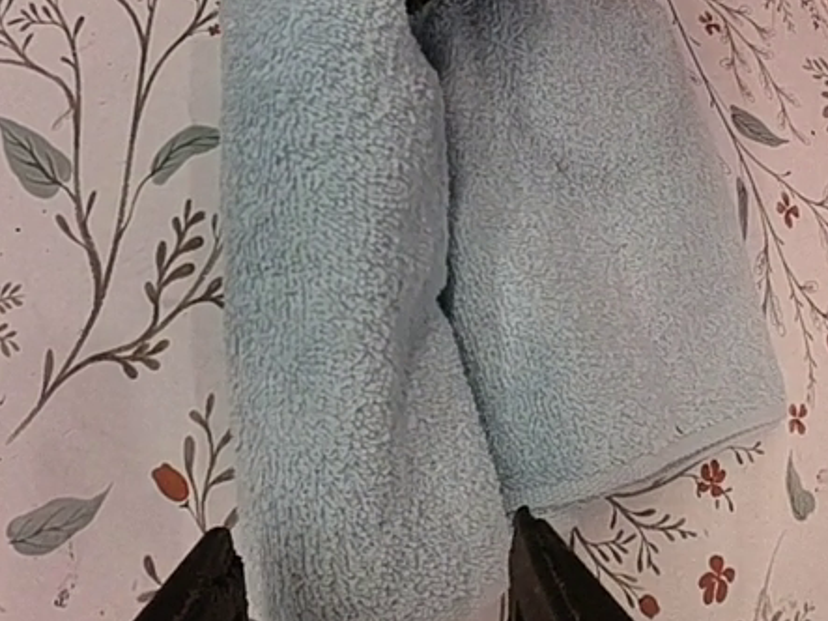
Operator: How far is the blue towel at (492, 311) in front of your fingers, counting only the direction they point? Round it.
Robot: Approx. 7 centimeters
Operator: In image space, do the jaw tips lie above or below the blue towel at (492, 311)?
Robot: Below
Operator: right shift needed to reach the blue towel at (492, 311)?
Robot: Yep
